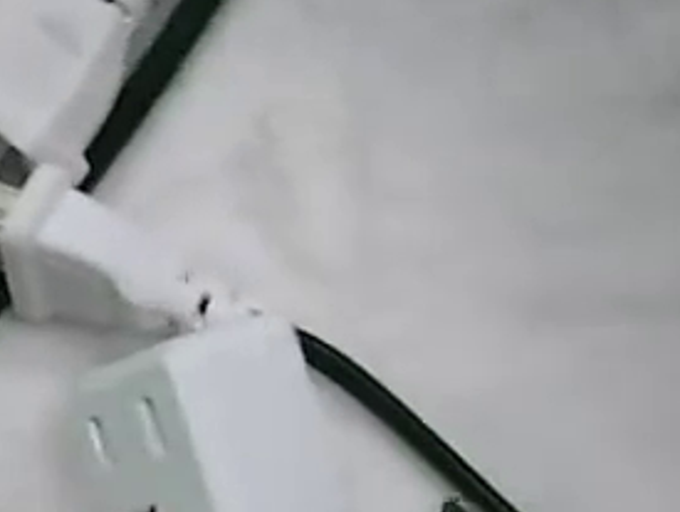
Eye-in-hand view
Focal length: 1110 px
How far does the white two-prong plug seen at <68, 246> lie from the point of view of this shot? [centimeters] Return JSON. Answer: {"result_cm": 15.8}
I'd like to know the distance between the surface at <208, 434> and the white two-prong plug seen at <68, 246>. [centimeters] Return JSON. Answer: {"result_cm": 3.6}
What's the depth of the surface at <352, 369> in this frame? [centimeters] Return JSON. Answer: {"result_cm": 15.6}
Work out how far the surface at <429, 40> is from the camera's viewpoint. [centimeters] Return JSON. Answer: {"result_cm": 16.0}
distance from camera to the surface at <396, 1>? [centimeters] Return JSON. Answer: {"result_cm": 16.2}
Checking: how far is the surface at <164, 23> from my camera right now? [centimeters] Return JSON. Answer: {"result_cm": 17.0}
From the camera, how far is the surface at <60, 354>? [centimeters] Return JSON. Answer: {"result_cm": 17.1}
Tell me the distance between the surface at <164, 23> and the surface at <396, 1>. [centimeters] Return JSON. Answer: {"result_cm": 3.5}
